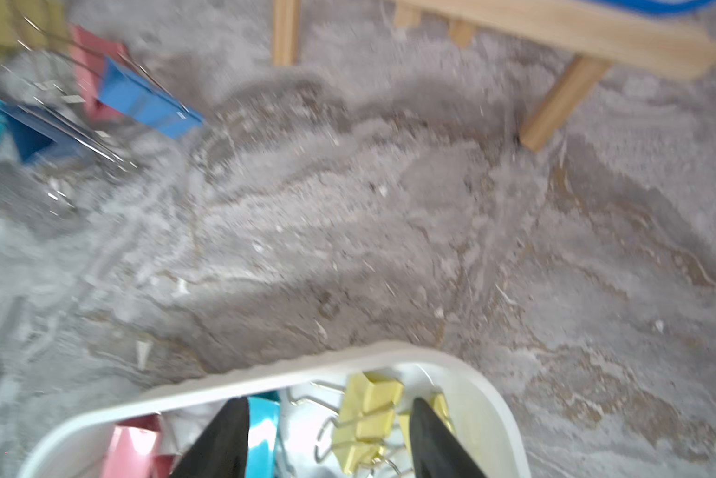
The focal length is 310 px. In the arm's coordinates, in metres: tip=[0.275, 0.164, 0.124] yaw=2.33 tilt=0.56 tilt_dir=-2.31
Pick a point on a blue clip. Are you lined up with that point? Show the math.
Blue clip: at (128, 94)
Where the gripper would land: (339, 333)
Offset right in the picture: about -0.126 m
Offset up in the picture: about 0.139 m
Picture right, in the arm's axes = (cos(yaw), sin(yaw)) = (cos(2.33), sin(2.33)) = (-0.688, 0.725)
Picture up, in the arm's axes = (-sin(yaw), cos(yaw)) = (-0.725, -0.688)
Move = offset right * picture right + offset up * picture up = -0.126 * (-0.688, 0.725) + 0.139 * (-0.725, -0.688) = (-0.014, -0.187) m
New position = tip + move = (0.275, 0.164) + (-0.014, -0.187) = (0.261, -0.023) m
Length of the move = sqrt((-0.014)^2 + (-0.187)^2) = 0.188 m
Lined up (within 0.02 m)? 0.188 >= 0.02, so no
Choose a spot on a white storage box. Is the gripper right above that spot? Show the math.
White storage box: at (66, 456)
Where the gripper would land: (339, 333)
Offset right in the picture: about -0.142 m
Offset up in the picture: about -0.051 m
Picture right, in the arm's axes = (cos(yaw), sin(yaw)) = (cos(2.33), sin(2.33)) = (-0.688, 0.725)
Picture up, in the arm's axes = (-sin(yaw), cos(yaw)) = (-0.725, -0.688)
Move = offset right * picture right + offset up * picture up = -0.142 * (-0.688, 0.725) + (-0.051) * (-0.725, -0.688) = (0.135, -0.068) m
New position = tip + move = (0.275, 0.164) + (0.135, -0.068) = (0.410, 0.096) m
Length of the move = sqrt(0.135^2 + (-0.068)^2) = 0.151 m
Lined up (within 0.02 m)? 0.151 >= 0.02, so no
